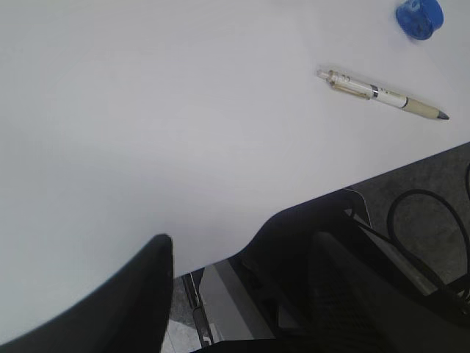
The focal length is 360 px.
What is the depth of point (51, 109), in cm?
30.1
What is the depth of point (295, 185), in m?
0.350
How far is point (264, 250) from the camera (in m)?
0.666
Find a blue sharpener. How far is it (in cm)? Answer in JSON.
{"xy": [419, 15], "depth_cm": 34.3}
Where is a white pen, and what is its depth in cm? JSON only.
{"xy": [382, 94], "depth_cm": 35.6}
